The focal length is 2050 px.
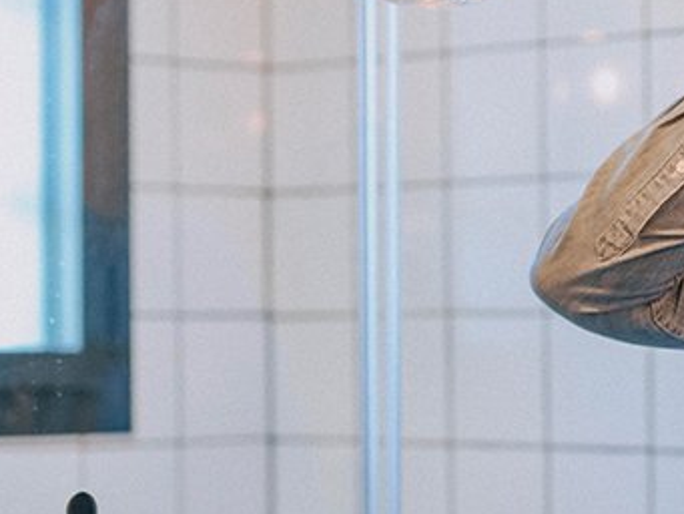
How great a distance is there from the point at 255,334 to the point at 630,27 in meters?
0.43

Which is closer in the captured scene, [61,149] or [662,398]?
[662,398]

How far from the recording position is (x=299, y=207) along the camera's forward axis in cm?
190

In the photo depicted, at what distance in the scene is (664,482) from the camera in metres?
1.59

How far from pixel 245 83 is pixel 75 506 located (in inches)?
17.0

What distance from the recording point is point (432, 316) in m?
1.79

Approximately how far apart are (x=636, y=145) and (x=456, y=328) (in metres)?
0.30

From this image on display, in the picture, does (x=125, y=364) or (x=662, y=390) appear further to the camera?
(x=125, y=364)

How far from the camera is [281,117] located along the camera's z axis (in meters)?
1.95

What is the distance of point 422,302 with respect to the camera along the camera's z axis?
181 centimetres

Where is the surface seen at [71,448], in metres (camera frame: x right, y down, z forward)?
(-0.24, 0.17, 1.87)

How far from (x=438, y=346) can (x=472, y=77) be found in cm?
25

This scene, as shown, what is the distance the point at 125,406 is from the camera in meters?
1.88

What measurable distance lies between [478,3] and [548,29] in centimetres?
7

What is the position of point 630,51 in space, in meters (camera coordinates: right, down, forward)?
(0.24, -0.17, 1.70)

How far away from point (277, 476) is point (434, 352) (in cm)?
17

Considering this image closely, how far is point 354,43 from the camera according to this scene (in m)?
1.92

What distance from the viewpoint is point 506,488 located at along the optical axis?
1.64m

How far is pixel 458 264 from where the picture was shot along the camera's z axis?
69.7 inches

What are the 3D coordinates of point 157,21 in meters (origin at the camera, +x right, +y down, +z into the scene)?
(-0.16, -0.21, 1.89)
